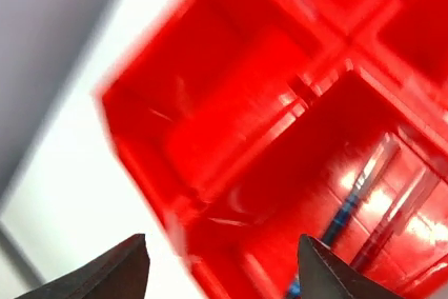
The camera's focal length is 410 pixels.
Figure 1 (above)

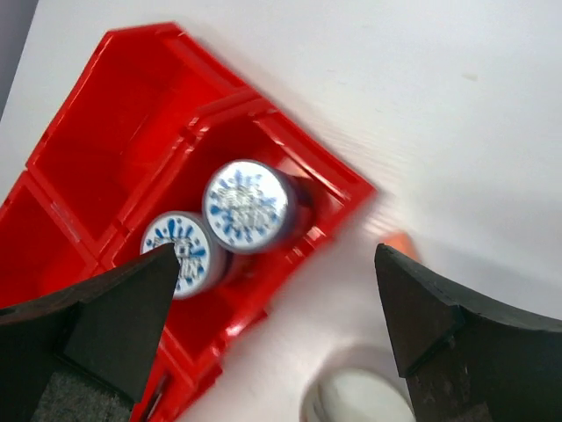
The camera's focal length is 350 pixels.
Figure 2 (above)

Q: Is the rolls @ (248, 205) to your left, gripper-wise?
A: yes
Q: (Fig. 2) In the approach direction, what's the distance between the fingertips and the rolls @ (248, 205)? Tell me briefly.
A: 2.8 inches along the approach axis.
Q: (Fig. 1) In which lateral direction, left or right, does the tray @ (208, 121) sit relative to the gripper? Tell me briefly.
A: Left!
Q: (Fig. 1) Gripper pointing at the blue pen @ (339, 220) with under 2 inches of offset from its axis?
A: no
